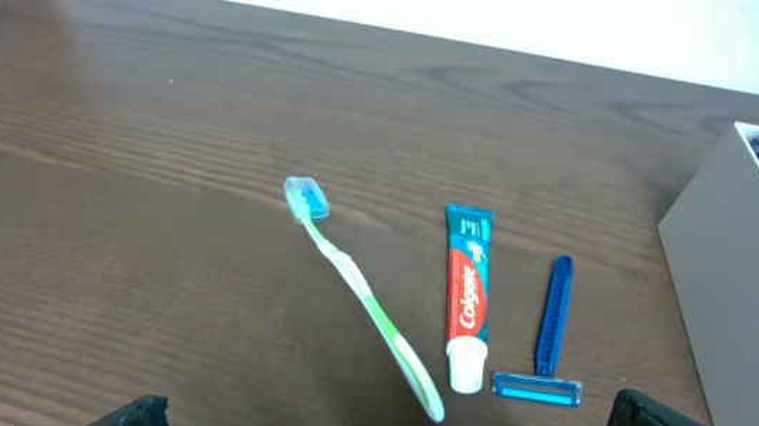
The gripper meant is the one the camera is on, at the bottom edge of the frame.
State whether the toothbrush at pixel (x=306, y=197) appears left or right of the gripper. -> The answer is left.
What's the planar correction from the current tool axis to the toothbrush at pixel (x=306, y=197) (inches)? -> It's 2.0 inches left and 1.2 inches down.
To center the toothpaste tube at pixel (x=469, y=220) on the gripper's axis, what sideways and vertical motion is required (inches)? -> Move 2.4 inches right and 1.8 inches down.
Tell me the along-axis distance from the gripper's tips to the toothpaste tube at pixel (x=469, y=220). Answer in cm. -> 22.6 centimetres or so.
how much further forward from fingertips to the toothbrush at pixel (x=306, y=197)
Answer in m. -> 0.233 metres or so.
